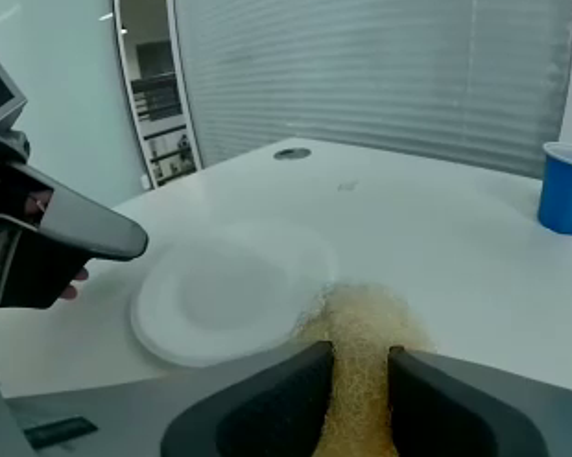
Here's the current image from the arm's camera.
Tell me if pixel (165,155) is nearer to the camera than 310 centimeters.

yes

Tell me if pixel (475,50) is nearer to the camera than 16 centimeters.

no

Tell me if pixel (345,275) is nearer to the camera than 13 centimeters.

no

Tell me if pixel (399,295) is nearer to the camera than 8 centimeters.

no

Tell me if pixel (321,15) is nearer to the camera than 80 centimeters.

yes

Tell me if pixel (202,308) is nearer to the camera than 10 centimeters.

no

